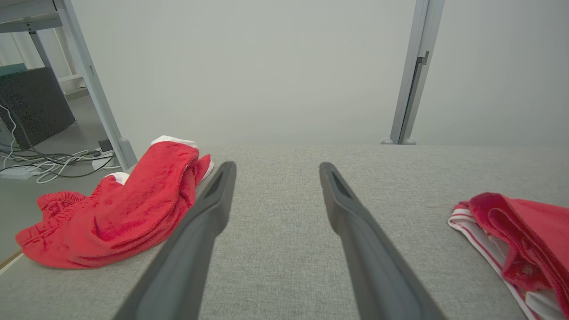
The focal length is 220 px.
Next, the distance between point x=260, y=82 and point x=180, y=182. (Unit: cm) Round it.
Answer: 47 centimeters
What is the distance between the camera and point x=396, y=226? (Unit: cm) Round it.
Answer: 23 centimeters
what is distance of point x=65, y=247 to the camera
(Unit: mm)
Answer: 219 millimeters
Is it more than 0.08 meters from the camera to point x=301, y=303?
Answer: Yes
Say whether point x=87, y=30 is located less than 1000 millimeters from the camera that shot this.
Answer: Yes
